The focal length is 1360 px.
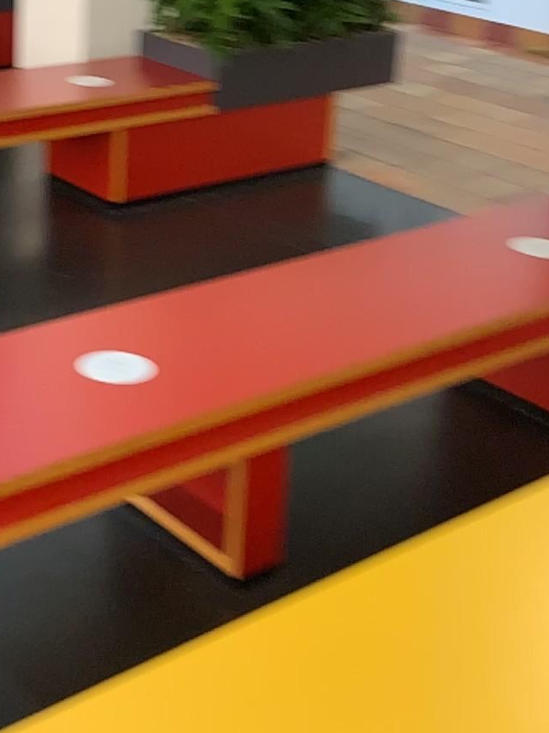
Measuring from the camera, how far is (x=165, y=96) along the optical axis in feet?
15.7

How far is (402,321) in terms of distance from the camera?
3.03m

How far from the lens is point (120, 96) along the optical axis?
4.70 m

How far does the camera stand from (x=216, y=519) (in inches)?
115

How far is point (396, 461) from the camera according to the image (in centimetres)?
332

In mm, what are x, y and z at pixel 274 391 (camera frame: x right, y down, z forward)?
(-2, 46, 2691)

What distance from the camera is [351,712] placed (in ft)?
6.05

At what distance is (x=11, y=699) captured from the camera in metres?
2.43

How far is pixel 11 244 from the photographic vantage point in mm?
4370

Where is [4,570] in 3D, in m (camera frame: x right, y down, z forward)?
(-0.54, 0.41, 2.80)

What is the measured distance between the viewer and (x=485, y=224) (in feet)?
12.0
